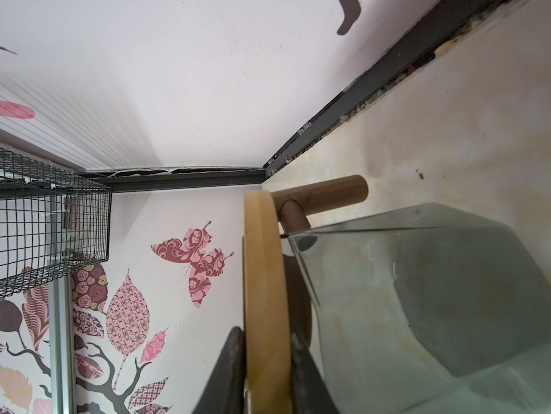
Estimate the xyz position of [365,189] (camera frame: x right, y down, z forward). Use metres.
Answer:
(0.066, -0.013, 0.191)

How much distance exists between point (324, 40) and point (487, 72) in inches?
4.58

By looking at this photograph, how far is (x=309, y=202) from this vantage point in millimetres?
174

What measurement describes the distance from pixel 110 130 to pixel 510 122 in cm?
40.9

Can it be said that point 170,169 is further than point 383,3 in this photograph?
Yes

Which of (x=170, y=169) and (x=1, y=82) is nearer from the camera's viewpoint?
(x=1, y=82)

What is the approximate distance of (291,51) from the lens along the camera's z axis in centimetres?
20.6

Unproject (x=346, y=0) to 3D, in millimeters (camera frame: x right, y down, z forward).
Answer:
(45, -124, 157)

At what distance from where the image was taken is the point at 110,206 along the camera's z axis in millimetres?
524

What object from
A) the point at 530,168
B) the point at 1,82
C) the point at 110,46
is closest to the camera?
the point at 530,168

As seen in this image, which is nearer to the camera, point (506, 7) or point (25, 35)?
point (506, 7)

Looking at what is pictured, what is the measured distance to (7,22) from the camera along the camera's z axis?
15.5 centimetres

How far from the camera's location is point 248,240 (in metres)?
0.092

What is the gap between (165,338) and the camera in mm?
581

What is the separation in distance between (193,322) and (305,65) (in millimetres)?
573

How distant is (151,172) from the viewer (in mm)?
560

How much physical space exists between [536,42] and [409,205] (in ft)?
0.298

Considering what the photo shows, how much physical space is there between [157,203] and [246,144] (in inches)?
11.17

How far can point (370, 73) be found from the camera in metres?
0.214

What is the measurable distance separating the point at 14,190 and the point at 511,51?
0.745 metres

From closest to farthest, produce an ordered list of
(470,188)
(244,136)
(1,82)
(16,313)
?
(470,188)
(1,82)
(244,136)
(16,313)

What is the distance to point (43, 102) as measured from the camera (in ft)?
0.824

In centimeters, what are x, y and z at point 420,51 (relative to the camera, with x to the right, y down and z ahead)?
(9.4, -9.5, 16.4)
